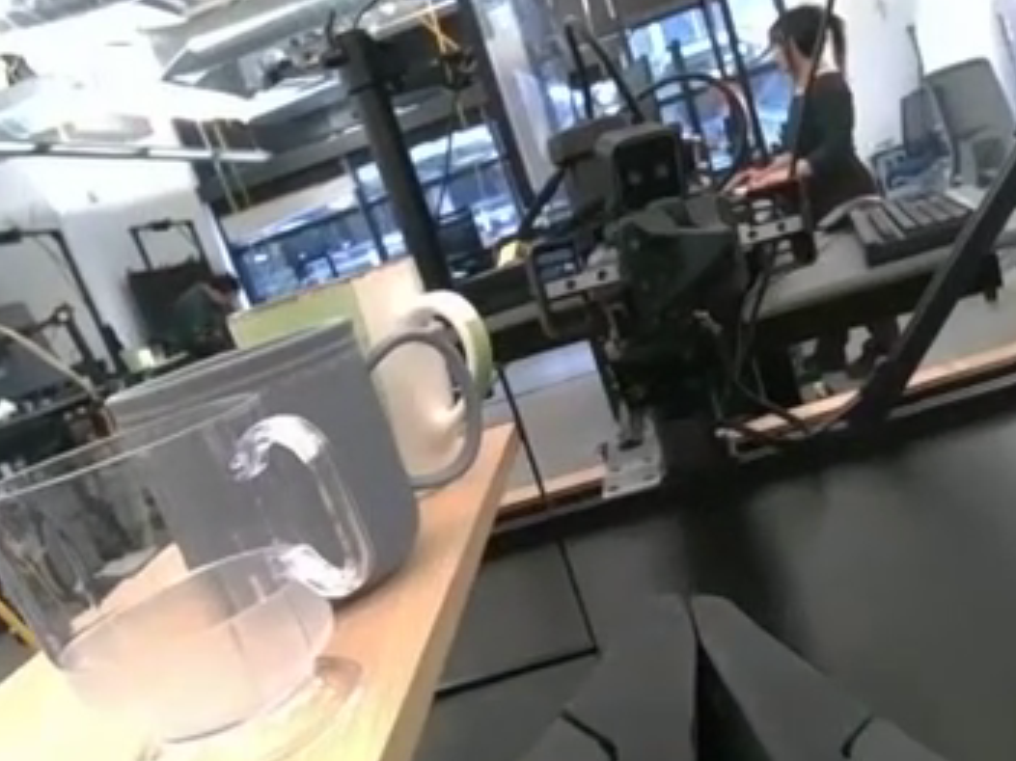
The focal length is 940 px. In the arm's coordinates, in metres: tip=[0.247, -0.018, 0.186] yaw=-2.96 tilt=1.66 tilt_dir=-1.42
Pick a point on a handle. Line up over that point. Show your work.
Handle: pixel (337, 580)
Spot straight below the gripper: below the image
Offset right in the image ≈ -0.082 m
Offset up in the image ≈ 0.112 m
Image right, in the arm's axes = (cos(yaw), sin(yaw)) = (cos(-2.96), sin(-2.96)) = (-0.984, -0.181)
Image up, in the arm's axes = (-sin(yaw), cos(yaw)) = (0.181, -0.984)
Move = offset right × image right + offset up × image up = -0.082 × (-0.984, -0.181) + 0.112 × (0.181, -0.984) = (0.101, -0.095) m
Target = tip + move = (0.247, -0.018) + (0.101, -0.095) = (0.348, -0.113) m
Length of the move = √(0.101² + (-0.095)²) = 0.139 m
Already lined up (within 0.02 m)? 0.139 ≥ 0.02, so no
